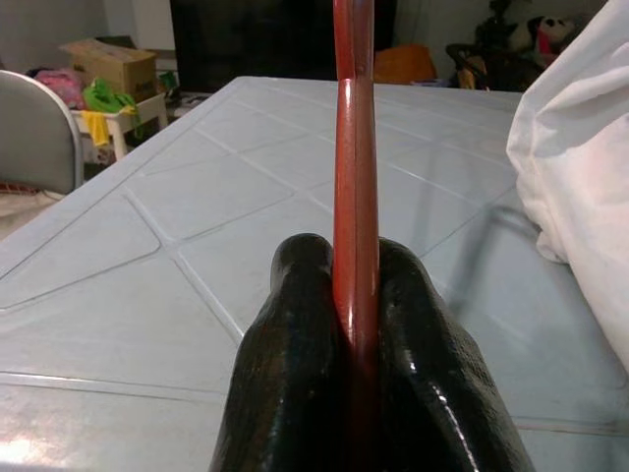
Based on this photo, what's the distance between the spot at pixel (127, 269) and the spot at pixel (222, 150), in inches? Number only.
7.9

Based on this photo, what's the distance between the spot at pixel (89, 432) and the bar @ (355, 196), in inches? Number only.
4.8

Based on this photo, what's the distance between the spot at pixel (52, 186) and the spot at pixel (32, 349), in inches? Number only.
23.8

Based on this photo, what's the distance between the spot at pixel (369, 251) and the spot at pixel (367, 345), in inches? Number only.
0.6

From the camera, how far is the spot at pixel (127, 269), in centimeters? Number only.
20.7

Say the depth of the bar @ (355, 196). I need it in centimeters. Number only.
7.4

